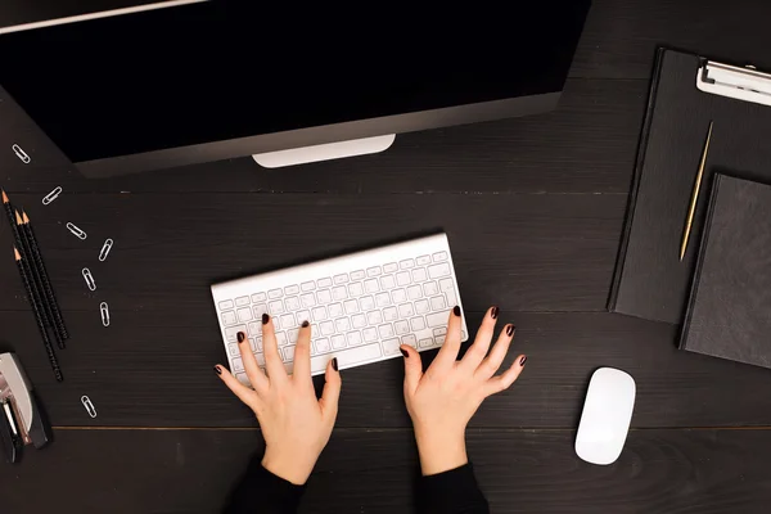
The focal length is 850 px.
Is the white computer mouse bigger than the white keyboard, or the other way around? Answer in a sentence.

By real-world size, the winner out of the white computer mouse and the white keyboard is the white keyboard.

How much is the width of the white computer mouse? In cm, please. Answer in a sentence.

A gripper closing on the white computer mouse needs an opening of about 5.5 centimeters.

Camera distance of the monitor stand? In cm, please. Answer in a sentence.

In this image, the depth of the monitor stand is roughly 98.6 centimeters.

